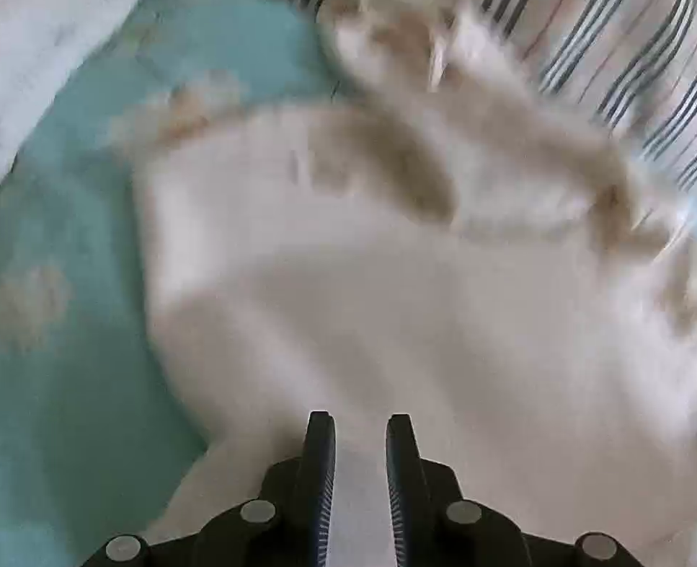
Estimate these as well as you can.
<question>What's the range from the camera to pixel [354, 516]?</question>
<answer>About 130 mm</answer>
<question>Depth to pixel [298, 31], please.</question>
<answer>About 301 mm</answer>
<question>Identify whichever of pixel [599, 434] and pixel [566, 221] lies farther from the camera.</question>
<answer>Pixel [566, 221]</answer>
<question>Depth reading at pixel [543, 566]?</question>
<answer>About 62 mm</answer>
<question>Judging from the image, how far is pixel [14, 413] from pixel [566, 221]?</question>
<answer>About 307 mm</answer>
